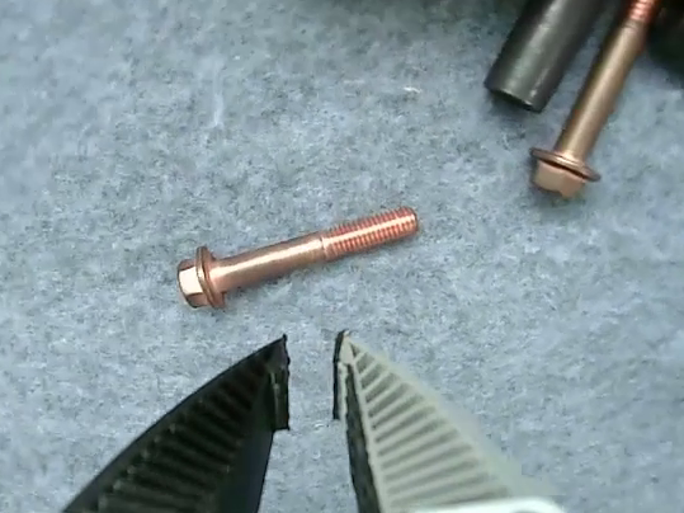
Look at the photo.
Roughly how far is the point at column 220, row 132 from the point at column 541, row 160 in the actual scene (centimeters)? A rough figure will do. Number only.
9
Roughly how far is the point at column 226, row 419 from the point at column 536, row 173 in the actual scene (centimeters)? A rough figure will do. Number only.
11
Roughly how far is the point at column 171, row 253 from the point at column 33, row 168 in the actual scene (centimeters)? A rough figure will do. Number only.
5
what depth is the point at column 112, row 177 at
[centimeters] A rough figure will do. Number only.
18
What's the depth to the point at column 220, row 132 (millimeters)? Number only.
172
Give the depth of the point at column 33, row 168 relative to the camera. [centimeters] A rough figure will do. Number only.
18
